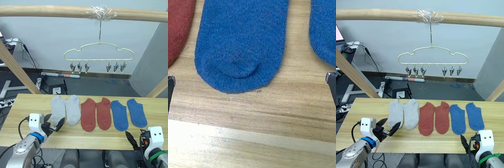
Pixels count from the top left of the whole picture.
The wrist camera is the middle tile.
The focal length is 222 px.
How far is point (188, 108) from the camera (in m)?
0.191
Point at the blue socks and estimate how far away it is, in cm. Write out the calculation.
Position in the image: (244, 20)
Edge pixels: (203, 6), (286, 17)
Apparent span = sqrt((286 - 203)^2 + (17 - 6)^2) = 84 px
Physical span: about 8.5 cm
Distance from the camera = focal length * physical span / apparent span = 222 * 8.5 / 84 = 22.5 cm
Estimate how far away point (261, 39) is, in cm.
19.6
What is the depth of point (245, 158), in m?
0.172
